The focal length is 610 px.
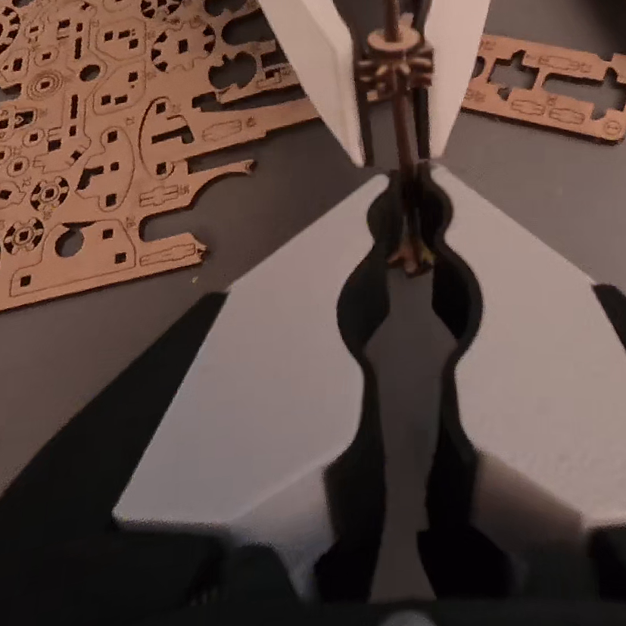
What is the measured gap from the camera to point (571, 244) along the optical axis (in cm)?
15.3

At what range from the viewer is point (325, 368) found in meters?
0.09

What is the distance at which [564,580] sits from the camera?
0.193 feet

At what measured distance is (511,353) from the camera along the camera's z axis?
0.08m

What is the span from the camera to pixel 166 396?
8.5 centimetres
